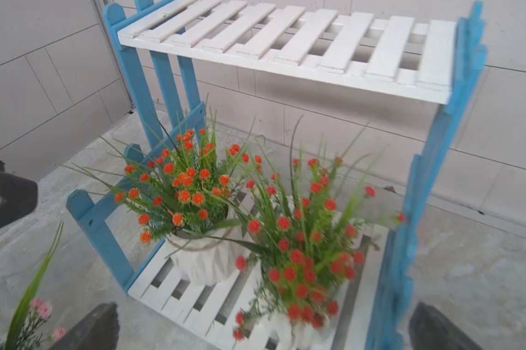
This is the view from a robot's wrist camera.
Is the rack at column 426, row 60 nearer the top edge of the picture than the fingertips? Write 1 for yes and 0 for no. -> 1
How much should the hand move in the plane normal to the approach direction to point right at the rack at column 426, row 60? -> right 4.1 inches, up 1.6 inches
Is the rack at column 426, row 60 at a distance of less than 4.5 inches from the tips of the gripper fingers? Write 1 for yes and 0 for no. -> 0
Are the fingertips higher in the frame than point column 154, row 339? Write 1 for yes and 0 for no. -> 1
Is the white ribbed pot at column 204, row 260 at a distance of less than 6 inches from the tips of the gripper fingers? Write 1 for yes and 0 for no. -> 0
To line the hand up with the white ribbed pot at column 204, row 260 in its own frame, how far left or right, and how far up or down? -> left 2.8 inches, down 7.3 inches
